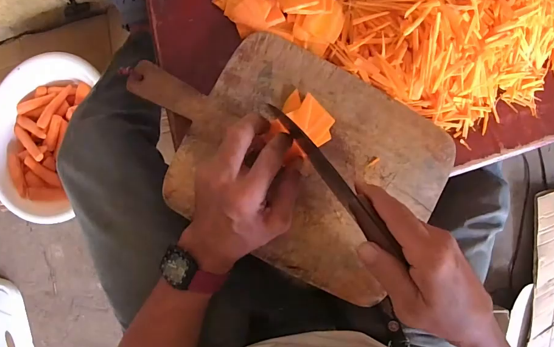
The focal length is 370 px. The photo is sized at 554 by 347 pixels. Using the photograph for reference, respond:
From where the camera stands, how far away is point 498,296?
0.896 meters

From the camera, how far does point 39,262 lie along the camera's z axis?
83.4cm

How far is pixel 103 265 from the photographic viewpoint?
1.374 feet

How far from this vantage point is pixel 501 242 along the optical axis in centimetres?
93.0

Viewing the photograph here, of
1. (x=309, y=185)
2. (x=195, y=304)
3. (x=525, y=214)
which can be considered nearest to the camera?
(x=195, y=304)

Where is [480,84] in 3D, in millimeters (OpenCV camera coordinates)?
(261, -113, 419)

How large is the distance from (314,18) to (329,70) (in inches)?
2.76

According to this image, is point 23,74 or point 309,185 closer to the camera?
point 309,185

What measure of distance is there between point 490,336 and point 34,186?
2.931ft

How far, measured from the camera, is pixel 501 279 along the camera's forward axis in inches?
36.49

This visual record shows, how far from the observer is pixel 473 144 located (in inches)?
17.77

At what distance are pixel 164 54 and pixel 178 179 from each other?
0.516 feet

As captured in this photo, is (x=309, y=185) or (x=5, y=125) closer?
(x=309, y=185)

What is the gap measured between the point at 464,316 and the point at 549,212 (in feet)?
2.920

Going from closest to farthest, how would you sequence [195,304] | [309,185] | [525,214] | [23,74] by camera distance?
[195,304] → [309,185] → [23,74] → [525,214]

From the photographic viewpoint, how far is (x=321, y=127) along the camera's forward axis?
0.400 m

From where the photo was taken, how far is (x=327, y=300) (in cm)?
45.9

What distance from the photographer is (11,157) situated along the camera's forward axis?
0.723m

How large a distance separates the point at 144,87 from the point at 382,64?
0.283m

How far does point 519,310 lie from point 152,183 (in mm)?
1007

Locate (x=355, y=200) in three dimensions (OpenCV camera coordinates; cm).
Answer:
(6.2, 2.2, 29.3)

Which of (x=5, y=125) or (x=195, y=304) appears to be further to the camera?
(x=5, y=125)

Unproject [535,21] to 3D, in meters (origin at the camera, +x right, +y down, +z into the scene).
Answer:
(0.344, -0.201, 0.379)
